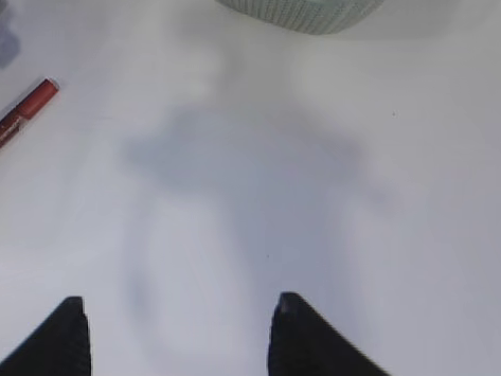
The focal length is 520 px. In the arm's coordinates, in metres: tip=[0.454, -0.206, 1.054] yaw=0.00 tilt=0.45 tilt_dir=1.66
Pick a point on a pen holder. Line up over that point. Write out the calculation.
Pen holder: pixel (315, 0)
Going straight down, the gripper lands at: (186, 242)
Gap right in the picture ≈ 0.082 m
Gap up in the picture ≈ 0.152 m
Picture right, in the arm's axes = (cos(yaw), sin(yaw)) = (cos(0.00), sin(0.00)) = (1.000, 0.000)
Picture up, in the arm's axes = (-sin(yaw), cos(yaw)) = (0.000, 1.000)
Move = gap right × picture right + gap up × picture up = 0.082 × (1.000, 0.000) + 0.152 × (0.000, 1.000) = (0.082, 0.152) m
Goal = tip + move = (0.454, -0.206) + (0.082, 0.152) = (0.536, -0.054) m
Distance to move = √(0.082² + 0.152²) = 0.173 m
Lined up before the move (within 0.02 m)? 0.173 ≥ 0.02, so no
